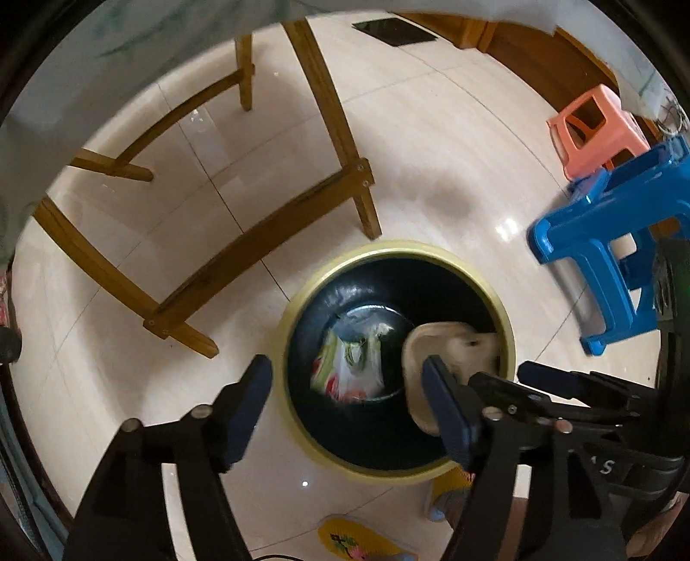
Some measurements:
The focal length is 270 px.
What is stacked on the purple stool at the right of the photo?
There is no purple stool there; the plastic stools at the right are blue and orange-pink.
whether pixel (270,484) is farther from the viewer than the round bin at (401,248)
yes
i need the depth for pixel (464,251)
(Unit: cm)
50.2 centimeters
How much is the distance from pixel (140,196) to the round bin at (401,248), in cm?
69.8 centimeters
Work out how far pixel (523,187) is from the camera's viewpoint. (Unit: cm)
53.4 centimeters
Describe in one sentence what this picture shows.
A black gripper is held over a round dark bin with some rubbish in it, on a pale tiled floor with wooden furniture legs, plastic stools and someone's yellow slippers nearby.
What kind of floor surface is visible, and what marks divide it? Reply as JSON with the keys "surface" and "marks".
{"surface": "shiny pale tiles", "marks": "thin dark straight lines"}
